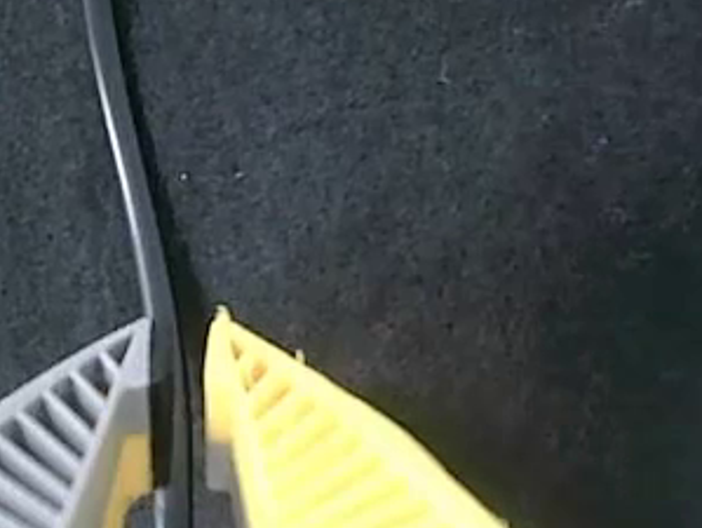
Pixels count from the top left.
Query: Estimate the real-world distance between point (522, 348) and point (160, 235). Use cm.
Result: 4.3 cm
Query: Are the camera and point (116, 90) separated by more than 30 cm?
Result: no
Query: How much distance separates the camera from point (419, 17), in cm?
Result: 11.7 cm
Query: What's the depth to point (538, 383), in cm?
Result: 11.1 cm
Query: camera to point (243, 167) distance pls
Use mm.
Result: 121 mm
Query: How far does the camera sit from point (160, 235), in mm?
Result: 123 mm
